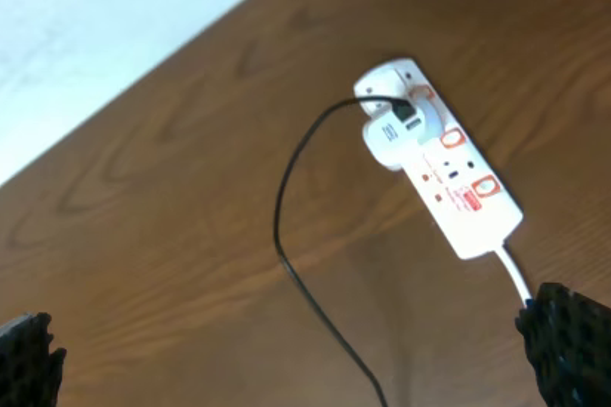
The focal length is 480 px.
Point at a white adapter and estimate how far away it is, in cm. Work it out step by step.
Pixel: (417, 139)
Endpoints: (367, 72), (527, 291)
Size in pixels = sqrt((527 - 367)**2 + (291 - 72)**2) = 271 px
Physical size ~ 25.1 cm
Depth = focal length * physical size / size in pixels = 480 * 25.1 / 271 = 44.5 cm
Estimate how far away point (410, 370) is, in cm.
43.7
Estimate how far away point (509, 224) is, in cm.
41.3
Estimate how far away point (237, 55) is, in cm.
61.1
